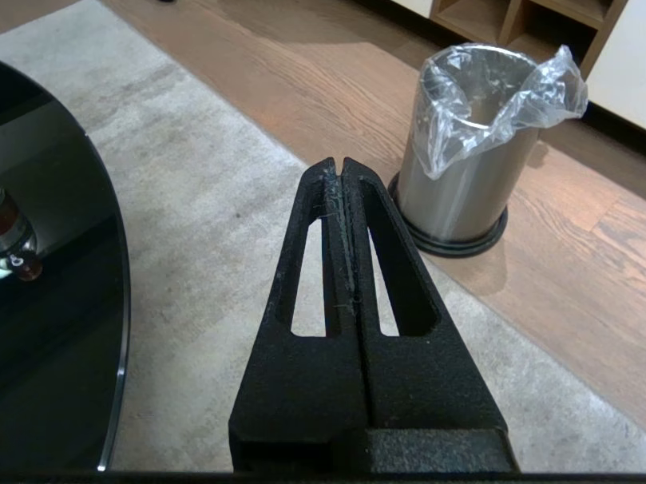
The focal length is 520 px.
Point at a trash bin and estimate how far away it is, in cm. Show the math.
Pixel: (490, 97)
Opposite edges: (458, 257), (513, 51)
Apparent size = √((513 − 458)² + (257 − 51)²) = 213 px
Physical size ≈ 36.0 cm
Distance = focal length × physical size ÷ apparent size = 520 × 36.0 ÷ 213 = 87.9 cm
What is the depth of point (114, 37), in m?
1.399
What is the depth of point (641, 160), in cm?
108.4
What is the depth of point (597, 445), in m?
0.742
